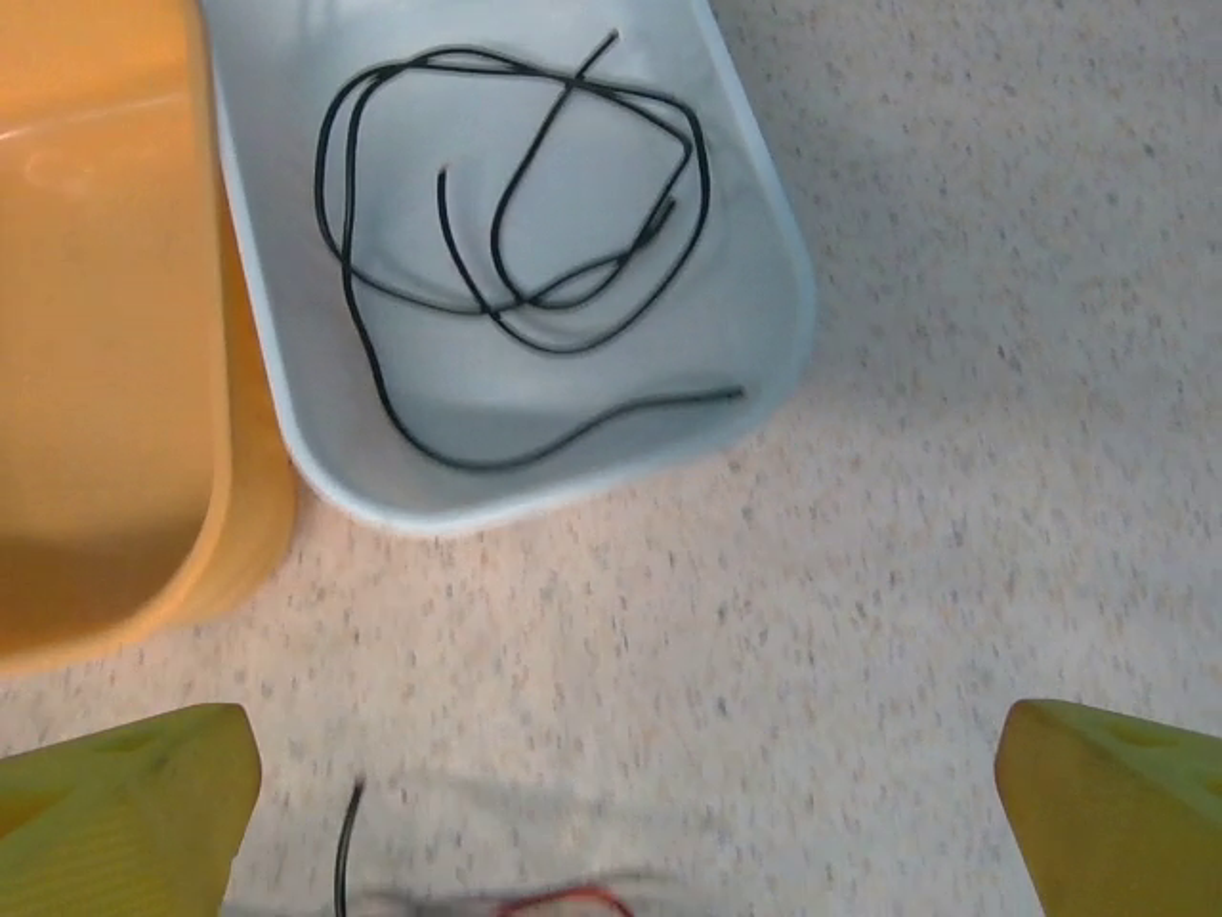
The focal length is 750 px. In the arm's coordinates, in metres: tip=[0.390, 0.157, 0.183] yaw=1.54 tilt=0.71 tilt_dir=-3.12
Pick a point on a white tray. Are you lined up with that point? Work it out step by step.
White tray: pixel (482, 396)
Going straight down, the gripper lands at: (644, 688)
Error right in the picture: about -0.059 m
Error up in the picture: about 0.105 m
Picture right, in the arm's axes = (cos(yaw), sin(yaw)) = (cos(1.54), sin(1.54)) = (0.031, 1.000)
Picture up, in the arm's axes = (-sin(yaw), cos(yaw)) = (-1.000, 0.031)
Move = error right * picture right + error up * picture up = -0.059 * (0.031, 1.000) + 0.105 * (-1.000, 0.031) = (-0.107, -0.056) m
New position = tip + move = (0.390, 0.157) + (-0.107, -0.056) = (0.283, 0.101) m
Length of the move = sqrt((-0.107)^2 + (-0.056)^2) = 0.121 m
Lined up (within 0.02 m)? 0.121 >= 0.02, so no
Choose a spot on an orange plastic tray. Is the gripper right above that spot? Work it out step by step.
Orange plastic tray: pixel (149, 486)
Going straight down, the gripper lands at: (644, 688)
Error right in the picture: about -0.185 m
Error up in the picture: about 0.073 m
Picture right, in the arm's axes = (cos(yaw), sin(yaw)) = (cos(1.54), sin(1.54)) = (0.031, 1.000)
Picture up, in the arm's axes = (-sin(yaw), cos(yaw)) = (-1.000, 0.031)
Move = error right * picture right + error up * picture up = -0.185 * (0.031, 1.000) + 0.073 * (-1.000, 0.031) = (-0.079, -0.183) m
New position = tip + move = (0.390, 0.157) + (-0.079, -0.183) = (0.311, -0.026) m
Length of the move = sqrt((-0.079)^2 + (-0.183)^2) = 0.199 m
Lined up (within 0.02 m)? 0.199 >= 0.02, so no
